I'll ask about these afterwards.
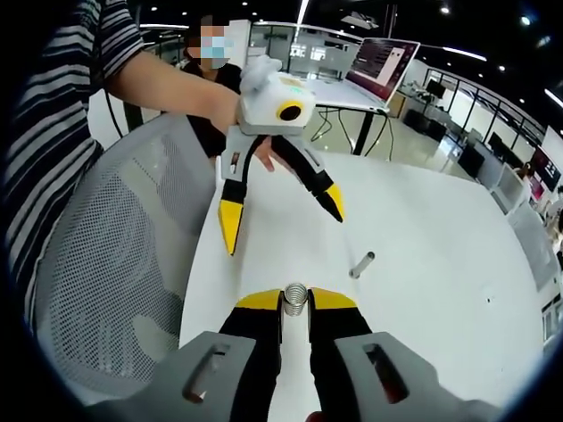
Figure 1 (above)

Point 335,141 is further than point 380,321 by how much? 2.13 m
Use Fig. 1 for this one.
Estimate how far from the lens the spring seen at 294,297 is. 0.12 m
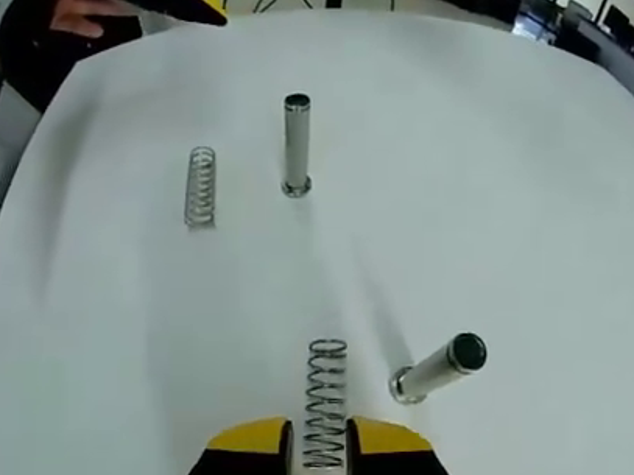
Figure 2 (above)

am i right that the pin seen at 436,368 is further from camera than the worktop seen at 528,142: nope
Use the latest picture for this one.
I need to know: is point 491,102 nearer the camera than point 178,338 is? nope
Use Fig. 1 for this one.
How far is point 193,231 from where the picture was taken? 0.30 m
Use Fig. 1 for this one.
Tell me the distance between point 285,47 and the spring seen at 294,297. 5.81 m
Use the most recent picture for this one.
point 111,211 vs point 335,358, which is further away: point 111,211
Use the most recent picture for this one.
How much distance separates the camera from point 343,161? 0.20 m
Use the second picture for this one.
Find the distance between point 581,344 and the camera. 0.14 m
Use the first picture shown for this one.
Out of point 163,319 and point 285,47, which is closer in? point 163,319
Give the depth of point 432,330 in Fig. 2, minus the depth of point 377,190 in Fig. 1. -0.26 m
